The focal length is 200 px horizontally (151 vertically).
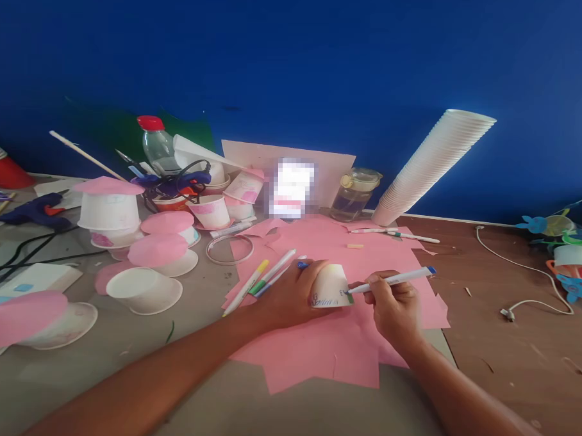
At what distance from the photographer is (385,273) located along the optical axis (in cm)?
25.9

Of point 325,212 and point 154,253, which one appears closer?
point 154,253

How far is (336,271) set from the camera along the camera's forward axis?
29.7 centimetres

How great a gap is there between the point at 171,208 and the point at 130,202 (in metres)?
0.073

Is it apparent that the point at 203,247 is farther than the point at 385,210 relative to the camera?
No

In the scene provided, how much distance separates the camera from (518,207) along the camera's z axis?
45.2 centimetres

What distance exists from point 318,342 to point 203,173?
1.248 feet

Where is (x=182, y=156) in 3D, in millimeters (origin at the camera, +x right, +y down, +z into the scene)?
(-188, -143, 379)

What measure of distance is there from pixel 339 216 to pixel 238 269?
273 mm

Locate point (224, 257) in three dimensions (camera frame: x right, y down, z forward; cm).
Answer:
(-12.0, 9.5, 38.0)

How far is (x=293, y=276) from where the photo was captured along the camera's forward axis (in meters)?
0.289

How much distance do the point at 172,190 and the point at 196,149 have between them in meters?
0.103

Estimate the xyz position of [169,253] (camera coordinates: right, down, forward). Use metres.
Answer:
(-0.172, 0.067, 0.304)

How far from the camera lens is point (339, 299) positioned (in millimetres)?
267

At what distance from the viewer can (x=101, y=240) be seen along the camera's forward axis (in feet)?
1.065

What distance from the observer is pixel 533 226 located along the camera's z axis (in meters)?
0.460

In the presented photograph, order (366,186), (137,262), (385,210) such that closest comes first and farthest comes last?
(137,262), (366,186), (385,210)

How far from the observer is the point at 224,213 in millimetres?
412

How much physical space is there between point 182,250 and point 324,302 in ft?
0.743

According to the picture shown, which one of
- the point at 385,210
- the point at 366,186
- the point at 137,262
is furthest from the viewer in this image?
the point at 385,210

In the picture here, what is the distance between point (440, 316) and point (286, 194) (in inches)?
16.37

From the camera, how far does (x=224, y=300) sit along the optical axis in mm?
317

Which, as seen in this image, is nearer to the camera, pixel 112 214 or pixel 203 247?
pixel 112 214
